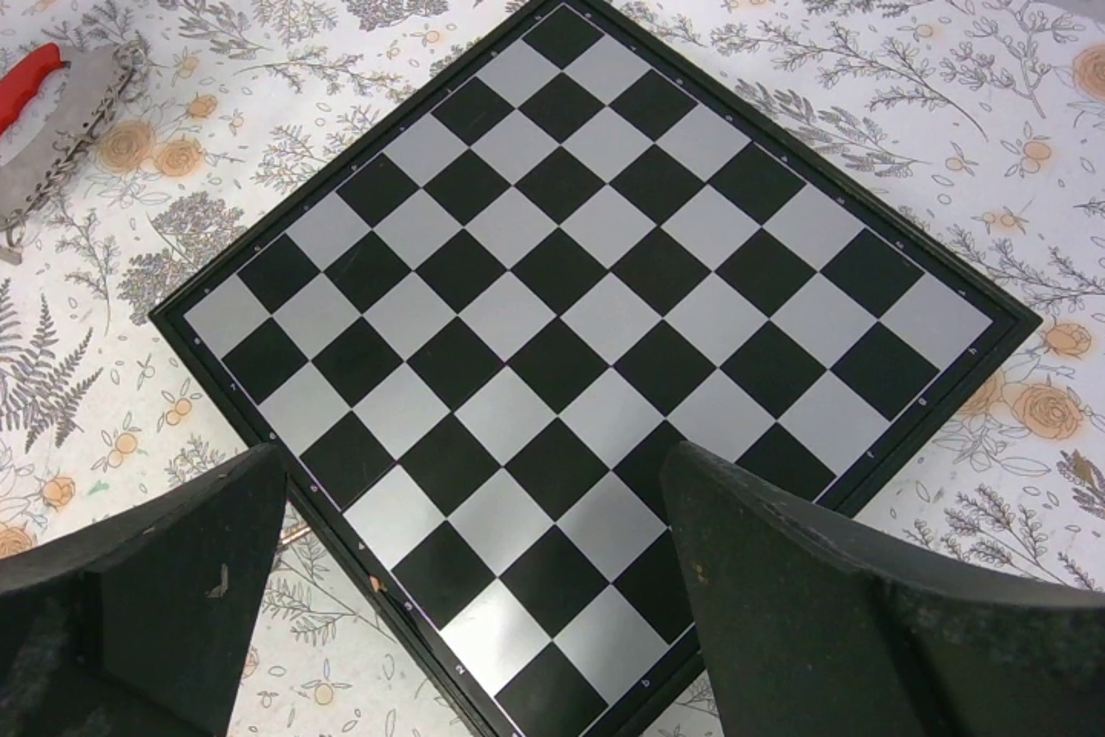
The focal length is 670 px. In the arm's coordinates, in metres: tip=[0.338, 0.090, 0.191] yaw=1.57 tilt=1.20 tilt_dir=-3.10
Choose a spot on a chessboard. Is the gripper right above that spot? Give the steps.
Chessboard: pixel (577, 277)
Going straight down, the gripper lands at: (521, 530)
Offset right in the image ≈ 0.032 m
Offset up in the image ≈ 0.124 m
Image right, in the arm's axes = (cos(yaw), sin(yaw)) = (cos(1.57), sin(1.57)) = (0.001, 1.000)
Image up, in the arm's axes = (-sin(yaw), cos(yaw)) = (-1.000, 0.001)
Move = offset right × image right + offset up × image up = 0.032 × (0.001, 1.000) + 0.124 × (-1.000, 0.001) = (-0.124, 0.032) m
New position = tip + move = (0.338, 0.090) + (-0.124, 0.032) = (0.214, 0.122) m
Distance to move = √((-0.124)² + 0.032²) = 0.128 m
Lined up (within 0.02 m)? 0.128 ≥ 0.02, so no
